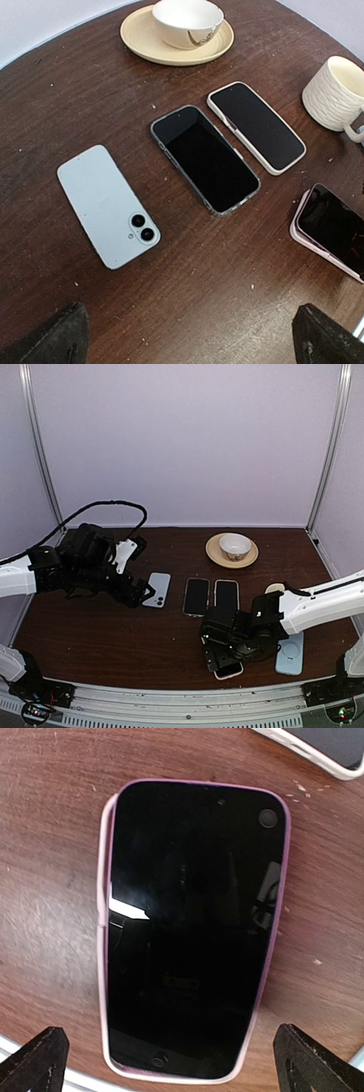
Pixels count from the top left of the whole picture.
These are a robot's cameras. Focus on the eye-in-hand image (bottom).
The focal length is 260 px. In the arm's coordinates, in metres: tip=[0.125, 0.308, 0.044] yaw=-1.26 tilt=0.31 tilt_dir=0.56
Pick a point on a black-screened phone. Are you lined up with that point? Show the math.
Black-screened phone: at (189, 925)
Spot straight below the gripper: (173, 1020)
Error right in the picture ≈ 0.006 m
Error up in the picture ≈ 0.046 m
Picture right, in the arm's axes = (cos(yaw), sin(yaw)) = (cos(-1.26), sin(-1.26)) = (0.306, -0.952)
Picture up, in the arm's axes = (-sin(yaw), cos(yaw)) = (0.952, 0.306)
Move = error right × picture right + error up × picture up = 0.006 × (0.306, -0.952) + 0.046 × (0.952, 0.306) = (0.046, 0.008) m
Target = tip + move = (0.125, 0.308) + (0.046, 0.008) = (0.171, 0.316) m
Distance to move = √(0.046² + 0.008²) = 0.047 m
Lined up (within 0.02 m)? 0.047 ≥ 0.02, so no
